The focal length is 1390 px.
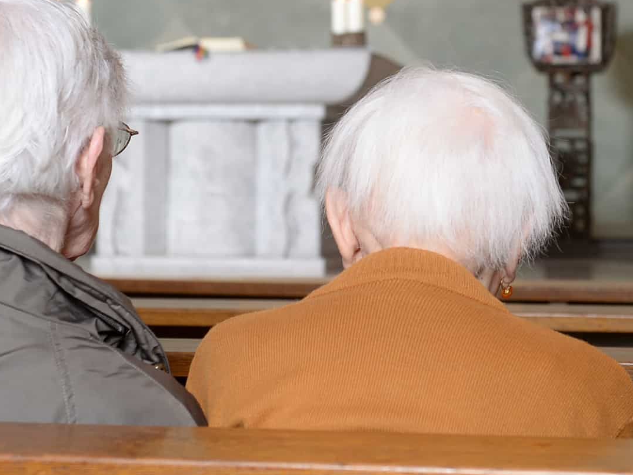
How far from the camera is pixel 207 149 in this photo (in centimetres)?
464

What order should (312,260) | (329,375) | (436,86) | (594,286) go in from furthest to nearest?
(312,260) → (594,286) → (436,86) → (329,375)

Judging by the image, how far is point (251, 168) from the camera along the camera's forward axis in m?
4.66

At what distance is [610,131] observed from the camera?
7991 mm

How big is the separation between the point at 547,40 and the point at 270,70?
3103 mm

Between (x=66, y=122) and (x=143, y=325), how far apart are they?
245 millimetres

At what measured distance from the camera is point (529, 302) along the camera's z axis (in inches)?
126

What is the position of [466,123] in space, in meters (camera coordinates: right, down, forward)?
(0.16, -0.12, 1.52)

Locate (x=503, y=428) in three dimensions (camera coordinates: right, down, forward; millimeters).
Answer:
(168, 171, 1258)

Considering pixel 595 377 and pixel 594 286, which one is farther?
pixel 594 286

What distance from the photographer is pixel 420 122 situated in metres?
1.52

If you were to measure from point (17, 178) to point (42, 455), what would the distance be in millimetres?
501

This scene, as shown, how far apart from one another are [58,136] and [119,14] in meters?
7.12

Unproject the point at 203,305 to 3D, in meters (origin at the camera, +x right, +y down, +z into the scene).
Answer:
(-0.21, 0.13, 2.63)

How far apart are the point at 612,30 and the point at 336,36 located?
2623 mm

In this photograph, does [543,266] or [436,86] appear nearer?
[436,86]

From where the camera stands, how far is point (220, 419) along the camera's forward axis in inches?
53.9

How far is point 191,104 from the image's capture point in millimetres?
4647

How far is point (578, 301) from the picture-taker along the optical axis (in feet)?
10.5

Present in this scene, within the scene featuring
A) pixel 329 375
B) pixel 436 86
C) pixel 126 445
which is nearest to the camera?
pixel 126 445

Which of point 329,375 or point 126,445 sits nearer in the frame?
point 126,445

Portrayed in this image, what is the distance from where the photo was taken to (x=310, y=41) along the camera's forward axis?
8158 millimetres

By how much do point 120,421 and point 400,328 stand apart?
0.28 meters
